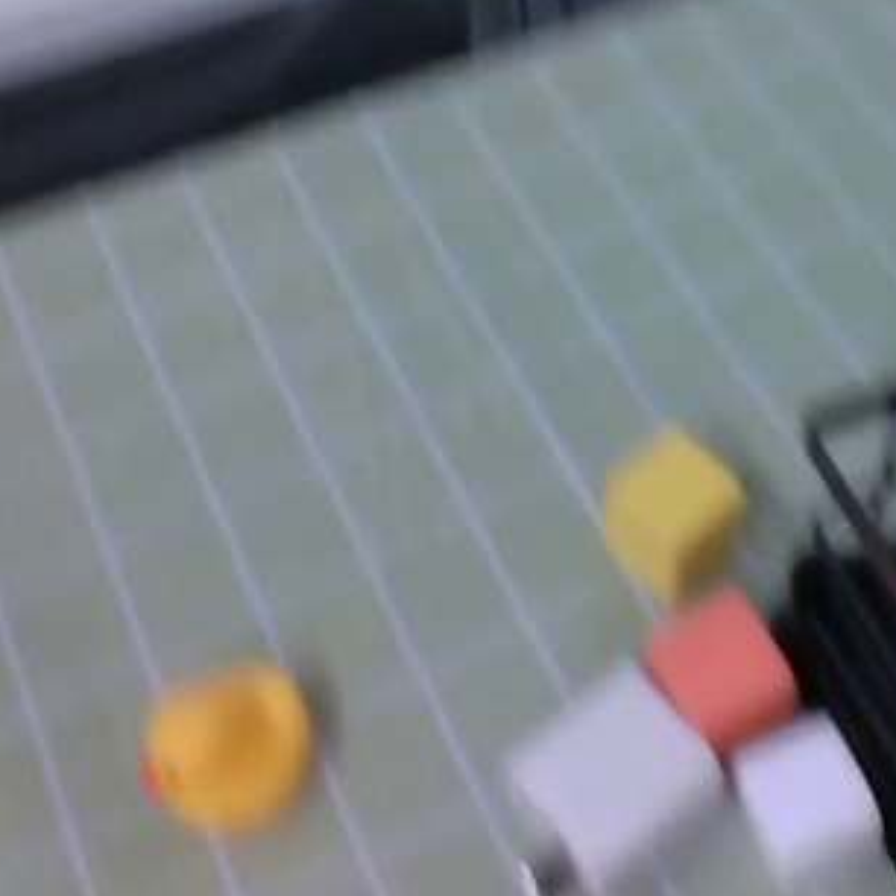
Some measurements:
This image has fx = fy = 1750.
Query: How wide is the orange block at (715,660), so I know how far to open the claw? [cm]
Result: 3.6
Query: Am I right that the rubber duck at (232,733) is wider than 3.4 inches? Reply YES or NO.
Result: NO
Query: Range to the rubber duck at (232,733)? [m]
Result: 0.539
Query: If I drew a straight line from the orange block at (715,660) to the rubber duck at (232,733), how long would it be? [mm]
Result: 149
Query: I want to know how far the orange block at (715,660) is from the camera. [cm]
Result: 53.6
